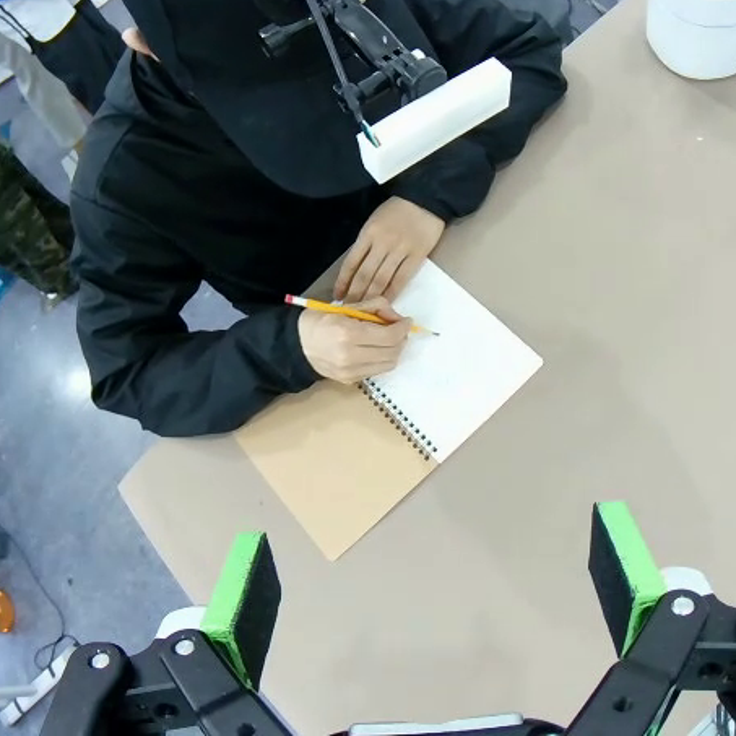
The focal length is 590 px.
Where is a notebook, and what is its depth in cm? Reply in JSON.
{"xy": [340, 450], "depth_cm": 57.0}
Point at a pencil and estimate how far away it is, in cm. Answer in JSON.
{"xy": [325, 309], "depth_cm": 52.3}
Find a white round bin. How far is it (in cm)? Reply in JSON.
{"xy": [701, 33], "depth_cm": 53.6}
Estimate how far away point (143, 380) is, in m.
0.59
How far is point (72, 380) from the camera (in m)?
1.80
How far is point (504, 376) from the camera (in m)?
0.55
